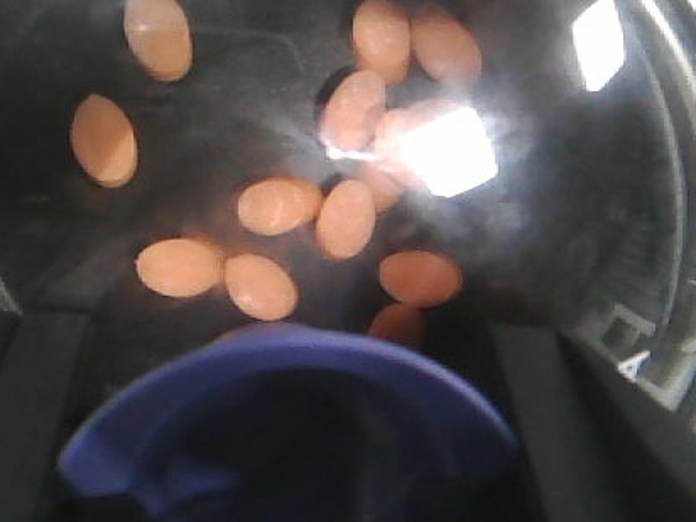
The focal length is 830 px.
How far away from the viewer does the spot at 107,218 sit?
23.2 centimeters, roughly.
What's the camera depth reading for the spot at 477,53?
The depth is 23.0 centimeters.
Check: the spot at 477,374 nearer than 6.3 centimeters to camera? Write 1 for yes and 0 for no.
0
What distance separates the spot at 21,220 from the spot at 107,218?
I get 2.3 centimeters.
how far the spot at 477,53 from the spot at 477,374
I get 14.4 centimeters.
